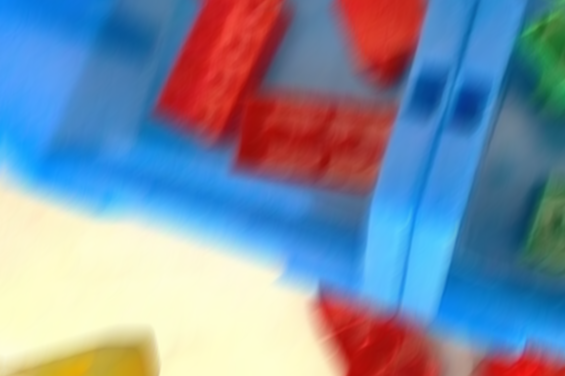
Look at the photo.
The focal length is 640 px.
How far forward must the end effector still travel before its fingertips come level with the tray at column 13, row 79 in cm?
Approx. 12.5cm
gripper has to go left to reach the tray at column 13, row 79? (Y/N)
Y
